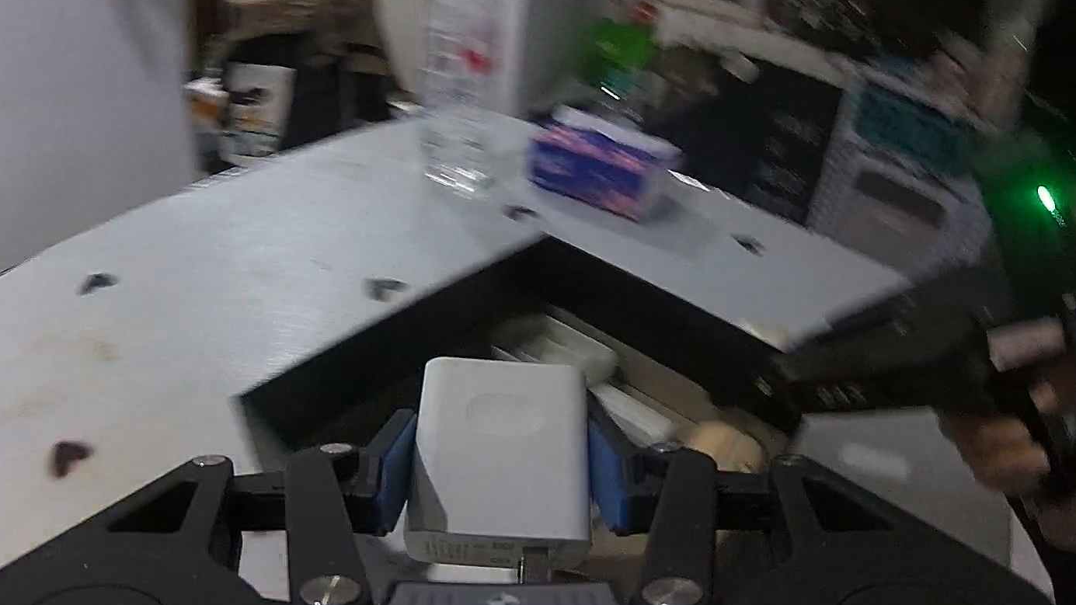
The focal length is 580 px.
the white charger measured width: 4.0 centimetres
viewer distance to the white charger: 12.8 centimetres
